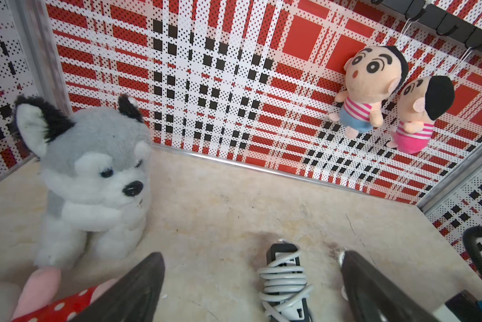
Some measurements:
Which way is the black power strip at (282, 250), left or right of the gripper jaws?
right
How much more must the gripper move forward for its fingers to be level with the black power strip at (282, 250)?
15.6 cm
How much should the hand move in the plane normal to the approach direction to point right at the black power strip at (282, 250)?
right by 5.3 cm and down by 19.3 cm
